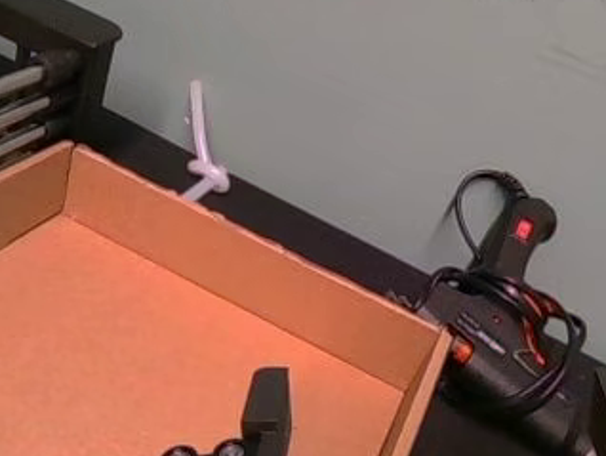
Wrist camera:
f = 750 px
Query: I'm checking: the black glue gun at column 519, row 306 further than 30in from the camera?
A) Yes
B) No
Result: B) No
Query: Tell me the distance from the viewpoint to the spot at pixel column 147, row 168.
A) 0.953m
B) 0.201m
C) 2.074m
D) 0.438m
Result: D) 0.438m
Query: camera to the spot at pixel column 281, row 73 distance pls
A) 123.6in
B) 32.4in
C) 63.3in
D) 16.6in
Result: D) 16.6in
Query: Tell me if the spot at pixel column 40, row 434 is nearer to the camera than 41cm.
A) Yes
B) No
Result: A) Yes
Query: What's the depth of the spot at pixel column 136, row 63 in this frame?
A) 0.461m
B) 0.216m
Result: A) 0.461m
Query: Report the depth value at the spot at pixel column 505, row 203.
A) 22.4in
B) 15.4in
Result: B) 15.4in
